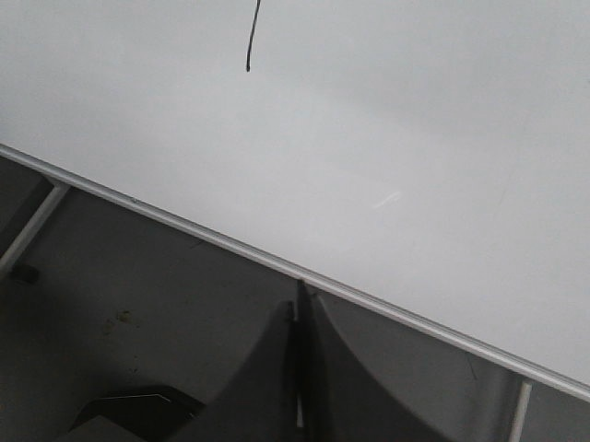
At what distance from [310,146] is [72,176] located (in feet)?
1.034

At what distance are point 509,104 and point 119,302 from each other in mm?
1142

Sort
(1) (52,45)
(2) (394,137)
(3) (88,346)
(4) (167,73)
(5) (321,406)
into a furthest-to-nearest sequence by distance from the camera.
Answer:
(3) (88,346) → (1) (52,45) → (4) (167,73) → (2) (394,137) → (5) (321,406)

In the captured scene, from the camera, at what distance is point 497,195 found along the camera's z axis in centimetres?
35.4

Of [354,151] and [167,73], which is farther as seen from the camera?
[167,73]

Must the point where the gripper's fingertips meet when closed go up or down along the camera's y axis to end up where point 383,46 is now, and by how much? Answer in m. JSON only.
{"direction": "up", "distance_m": 0.152}

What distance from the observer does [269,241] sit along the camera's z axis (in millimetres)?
475

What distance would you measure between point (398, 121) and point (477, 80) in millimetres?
63

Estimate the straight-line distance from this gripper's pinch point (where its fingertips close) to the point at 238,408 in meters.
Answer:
0.049

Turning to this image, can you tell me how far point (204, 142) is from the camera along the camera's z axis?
448mm

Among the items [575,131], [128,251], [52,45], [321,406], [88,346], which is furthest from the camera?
[128,251]

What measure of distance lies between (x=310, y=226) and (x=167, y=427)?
0.712 metres

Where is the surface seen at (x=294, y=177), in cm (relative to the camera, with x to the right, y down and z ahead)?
(0.2, -3.1, 42.5)

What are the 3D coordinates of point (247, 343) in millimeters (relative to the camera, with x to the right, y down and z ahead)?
(-113, 337, 1156)

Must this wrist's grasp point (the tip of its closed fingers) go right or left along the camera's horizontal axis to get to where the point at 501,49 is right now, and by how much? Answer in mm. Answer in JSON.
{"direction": "right", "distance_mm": 136}

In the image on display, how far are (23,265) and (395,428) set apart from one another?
1450mm

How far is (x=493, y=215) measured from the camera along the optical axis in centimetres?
36.4

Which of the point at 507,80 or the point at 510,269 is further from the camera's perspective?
the point at 510,269

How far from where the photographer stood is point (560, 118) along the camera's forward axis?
1.019 ft

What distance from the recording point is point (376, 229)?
1.364 ft

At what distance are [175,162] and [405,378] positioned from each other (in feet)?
2.829

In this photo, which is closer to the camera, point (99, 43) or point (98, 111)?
point (99, 43)

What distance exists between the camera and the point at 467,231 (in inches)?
14.94

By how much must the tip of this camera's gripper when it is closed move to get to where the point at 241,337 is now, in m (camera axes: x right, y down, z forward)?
(-0.131, 0.293, 1.046)

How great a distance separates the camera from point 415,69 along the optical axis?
0.333 meters

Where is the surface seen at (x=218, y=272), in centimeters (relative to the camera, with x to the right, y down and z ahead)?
(-20.0, 16.8, 124.0)

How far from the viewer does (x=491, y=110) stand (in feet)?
1.068
